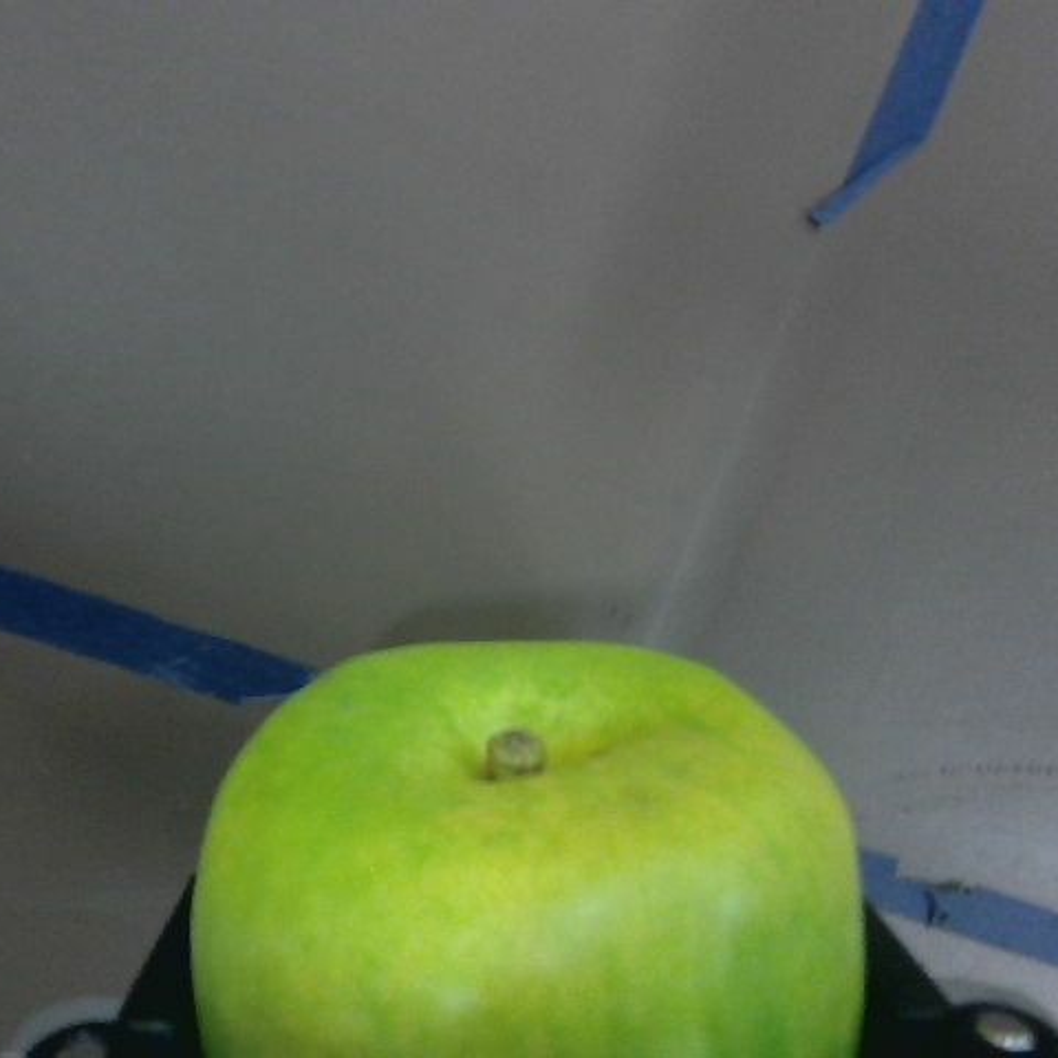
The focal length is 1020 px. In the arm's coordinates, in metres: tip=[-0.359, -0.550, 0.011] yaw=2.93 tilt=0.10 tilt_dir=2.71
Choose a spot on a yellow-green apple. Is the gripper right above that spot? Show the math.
Yellow-green apple: pixel (483, 849)
Spot straight below the gripper: (494, 857)
Offset right in the picture ≈ -0.009 m
Offset up in the picture ≈ 0.030 m
Picture right, in the arm's axes = (cos(yaw), sin(yaw)) = (cos(2.93), sin(2.93)) = (-0.978, 0.210)
Picture up, in the arm's axes = (-sin(yaw), cos(yaw)) = (-0.210, -0.978)
Move = offset right × picture right + offset up × picture up = -0.009 × (-0.978, 0.210) + 0.030 × (-0.210, -0.978) = (0.003, -0.031) m
Goal = tip + move = (-0.359, -0.550) + (0.003, -0.031) = (-0.356, -0.581) m
Distance to move = √(0.003² + (-0.031)²) = 0.031 m
Lined up (within 0.02 m)? 0.031 ≥ 0.02, so no
